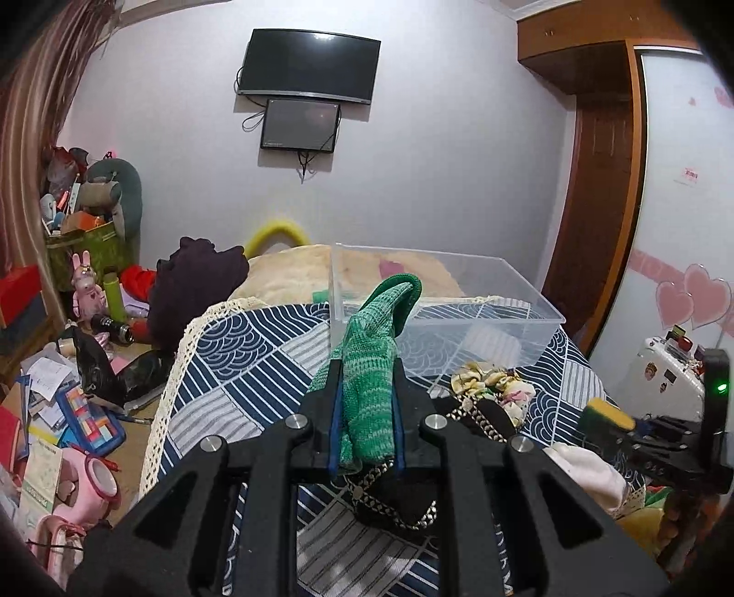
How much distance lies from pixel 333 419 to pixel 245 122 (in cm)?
163.4

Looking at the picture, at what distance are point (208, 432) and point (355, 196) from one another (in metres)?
1.545

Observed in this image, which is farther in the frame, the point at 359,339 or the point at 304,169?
the point at 304,169

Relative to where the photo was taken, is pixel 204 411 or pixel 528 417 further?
pixel 528 417

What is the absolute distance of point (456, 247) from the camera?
187.6 cm

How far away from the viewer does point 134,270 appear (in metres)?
0.804

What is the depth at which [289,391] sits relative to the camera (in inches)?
9.49

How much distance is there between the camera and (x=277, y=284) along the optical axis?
2.191 feet

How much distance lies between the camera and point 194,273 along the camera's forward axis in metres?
0.650

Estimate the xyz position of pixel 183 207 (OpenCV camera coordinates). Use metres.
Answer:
(-1.053, -0.513, 1.314)

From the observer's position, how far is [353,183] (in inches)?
60.04

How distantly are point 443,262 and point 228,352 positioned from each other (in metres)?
0.297

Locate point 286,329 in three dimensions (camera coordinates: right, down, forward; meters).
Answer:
(-0.092, 0.037, 0.311)

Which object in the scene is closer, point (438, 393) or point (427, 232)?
point (438, 393)

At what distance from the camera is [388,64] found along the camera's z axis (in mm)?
1233

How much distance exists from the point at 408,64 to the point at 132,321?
187.1cm

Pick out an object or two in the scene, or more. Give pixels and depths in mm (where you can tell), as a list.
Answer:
- green knitted sock [374, 363]: 114 mm
- clear plastic bin [459, 316]
- cluttered floor [69, 413]

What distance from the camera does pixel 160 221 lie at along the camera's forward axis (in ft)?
4.256
